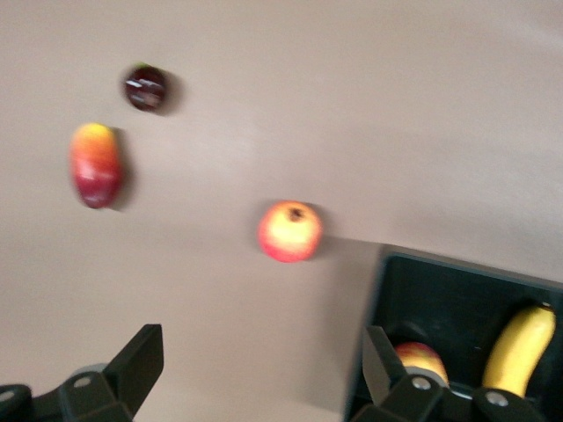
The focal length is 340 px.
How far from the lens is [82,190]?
473 millimetres

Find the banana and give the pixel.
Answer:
[520,347]

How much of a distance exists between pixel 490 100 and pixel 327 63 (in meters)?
0.205

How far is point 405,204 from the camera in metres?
0.443

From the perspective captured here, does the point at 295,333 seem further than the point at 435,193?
Yes

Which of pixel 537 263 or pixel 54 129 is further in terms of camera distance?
pixel 54 129

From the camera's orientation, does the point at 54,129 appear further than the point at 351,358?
Yes

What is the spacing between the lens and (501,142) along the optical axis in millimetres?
414

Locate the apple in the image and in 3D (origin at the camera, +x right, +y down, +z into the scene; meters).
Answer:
[422, 359], at (0.164, 0.171, 0.401)

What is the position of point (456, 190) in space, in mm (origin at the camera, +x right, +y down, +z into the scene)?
(218, -31, 429)

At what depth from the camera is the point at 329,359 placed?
484mm

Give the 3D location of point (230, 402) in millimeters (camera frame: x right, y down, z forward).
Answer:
(-82, 289, 521)

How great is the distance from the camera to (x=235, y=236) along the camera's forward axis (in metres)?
0.492

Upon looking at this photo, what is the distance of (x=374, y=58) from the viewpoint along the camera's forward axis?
1.415 feet

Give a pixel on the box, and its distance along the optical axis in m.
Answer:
[457, 295], 0.443 m

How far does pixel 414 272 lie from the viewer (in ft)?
1.476

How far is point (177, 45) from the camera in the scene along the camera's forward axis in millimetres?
478

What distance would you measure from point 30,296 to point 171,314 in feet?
0.852

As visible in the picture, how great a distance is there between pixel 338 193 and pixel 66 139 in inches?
16.84

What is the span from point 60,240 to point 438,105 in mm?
599
